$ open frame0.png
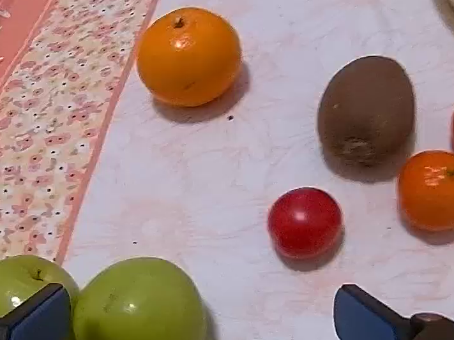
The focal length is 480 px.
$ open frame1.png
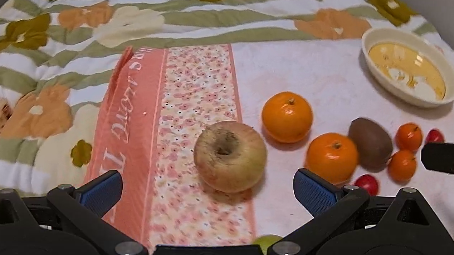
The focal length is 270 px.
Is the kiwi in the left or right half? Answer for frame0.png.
right
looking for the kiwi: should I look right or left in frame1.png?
right
